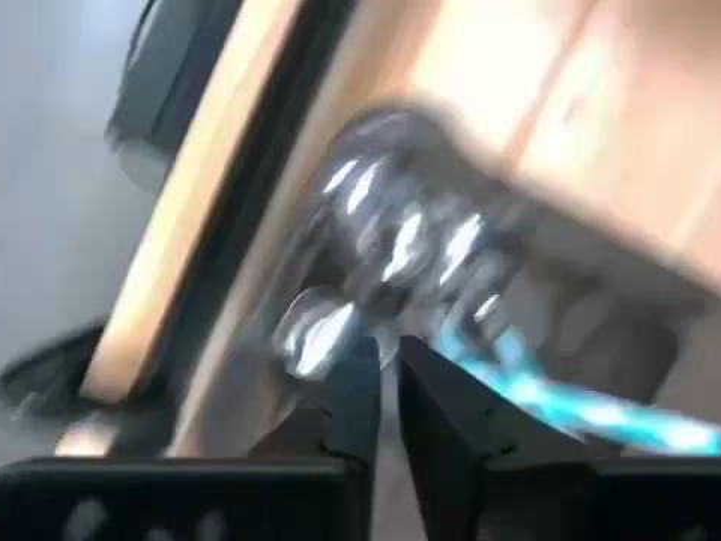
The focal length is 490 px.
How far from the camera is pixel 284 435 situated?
0.062 m

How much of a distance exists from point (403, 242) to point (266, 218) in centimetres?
6.0

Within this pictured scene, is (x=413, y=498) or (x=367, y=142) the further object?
(x=413, y=498)

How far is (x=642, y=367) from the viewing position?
22.8cm

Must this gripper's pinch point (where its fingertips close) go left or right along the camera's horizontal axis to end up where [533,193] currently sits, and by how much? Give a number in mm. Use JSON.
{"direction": "right", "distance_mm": 69}

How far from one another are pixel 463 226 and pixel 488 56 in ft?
0.239

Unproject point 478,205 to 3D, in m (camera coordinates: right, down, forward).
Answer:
(0.051, -0.028, 0.212)

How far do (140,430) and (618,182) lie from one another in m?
0.239

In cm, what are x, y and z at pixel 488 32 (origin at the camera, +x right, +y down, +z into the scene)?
(5.4, -10.1, 20.7)

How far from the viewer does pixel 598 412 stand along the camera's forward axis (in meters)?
0.213

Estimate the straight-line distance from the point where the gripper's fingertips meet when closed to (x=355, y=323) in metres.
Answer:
0.102

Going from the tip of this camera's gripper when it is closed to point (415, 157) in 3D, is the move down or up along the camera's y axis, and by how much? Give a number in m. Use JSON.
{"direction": "up", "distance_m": 0.068}

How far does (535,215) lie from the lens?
0.711 feet

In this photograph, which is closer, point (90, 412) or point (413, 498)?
point (90, 412)

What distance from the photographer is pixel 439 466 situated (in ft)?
0.246

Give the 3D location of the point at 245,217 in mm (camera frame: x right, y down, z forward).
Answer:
(-49, -23, 208)

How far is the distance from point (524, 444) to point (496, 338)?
0.163 meters

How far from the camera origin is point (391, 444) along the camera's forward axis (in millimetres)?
230

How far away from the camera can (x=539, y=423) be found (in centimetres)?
6.7

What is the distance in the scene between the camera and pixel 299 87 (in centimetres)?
19.8

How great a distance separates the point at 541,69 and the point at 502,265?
8.5 centimetres

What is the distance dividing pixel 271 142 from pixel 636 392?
20.1 centimetres

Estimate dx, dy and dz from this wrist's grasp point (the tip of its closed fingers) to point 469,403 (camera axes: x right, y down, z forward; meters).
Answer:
(0.009, -0.001, -0.037)

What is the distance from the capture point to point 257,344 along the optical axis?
0.218m

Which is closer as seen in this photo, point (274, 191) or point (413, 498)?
point (274, 191)
